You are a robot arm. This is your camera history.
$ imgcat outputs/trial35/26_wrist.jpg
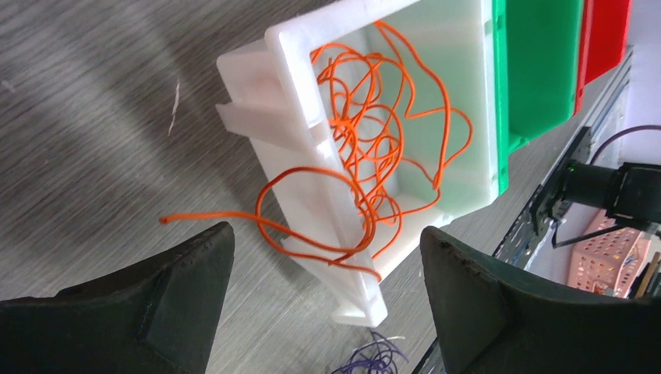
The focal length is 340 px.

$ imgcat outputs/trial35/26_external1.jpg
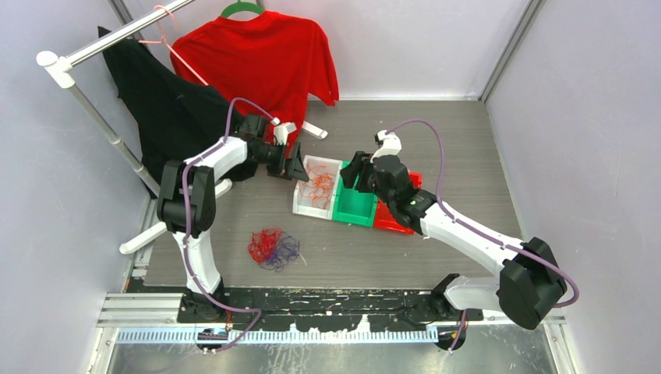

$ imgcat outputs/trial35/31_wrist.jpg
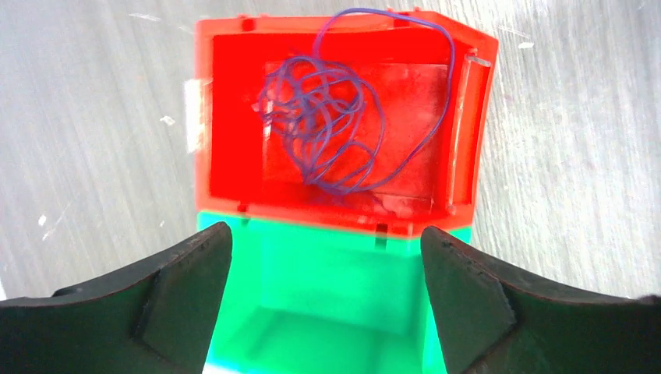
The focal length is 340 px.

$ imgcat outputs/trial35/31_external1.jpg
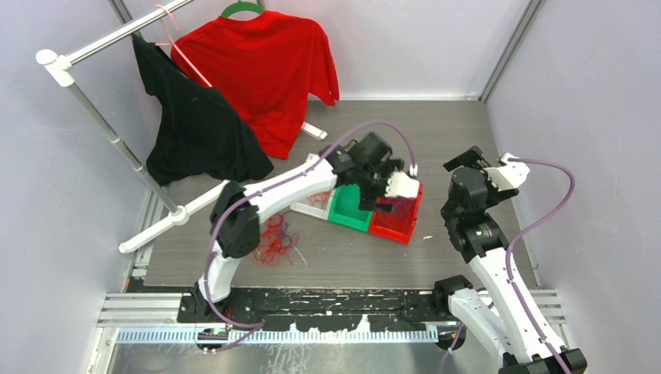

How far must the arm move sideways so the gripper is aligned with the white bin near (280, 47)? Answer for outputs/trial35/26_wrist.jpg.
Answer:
left by 0.012 m
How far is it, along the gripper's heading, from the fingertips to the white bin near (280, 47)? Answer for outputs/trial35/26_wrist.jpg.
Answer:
0.012 m
